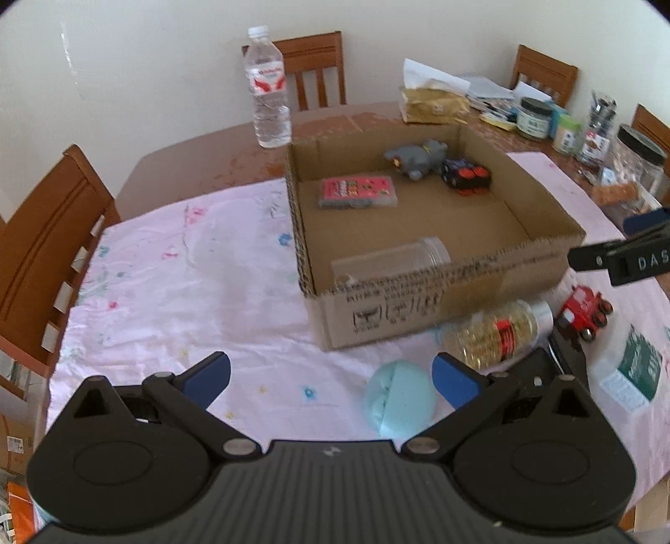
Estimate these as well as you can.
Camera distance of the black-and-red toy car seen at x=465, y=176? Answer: Around 32.7 cm.
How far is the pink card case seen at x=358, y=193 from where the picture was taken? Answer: 34.2 cm or so.
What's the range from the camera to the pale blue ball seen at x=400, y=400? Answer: Estimated at 19.6 cm.
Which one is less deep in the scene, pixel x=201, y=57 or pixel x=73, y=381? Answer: Pretty sure it's pixel x=73, y=381.
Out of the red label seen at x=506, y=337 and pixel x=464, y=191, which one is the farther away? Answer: The farther one is pixel x=464, y=191.
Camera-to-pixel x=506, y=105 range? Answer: I'd say 56.9 cm.
